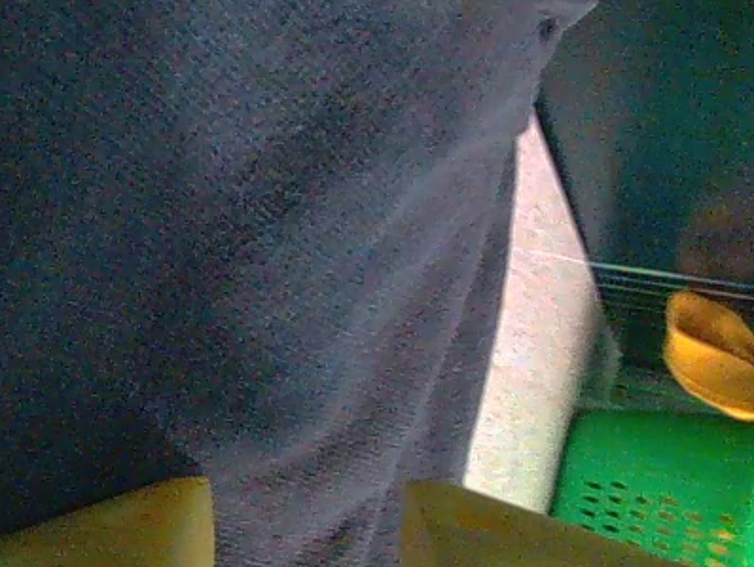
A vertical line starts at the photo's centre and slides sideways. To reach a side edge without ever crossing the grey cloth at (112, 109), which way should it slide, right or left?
Right.
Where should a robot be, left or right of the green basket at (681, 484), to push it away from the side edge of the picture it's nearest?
Right.
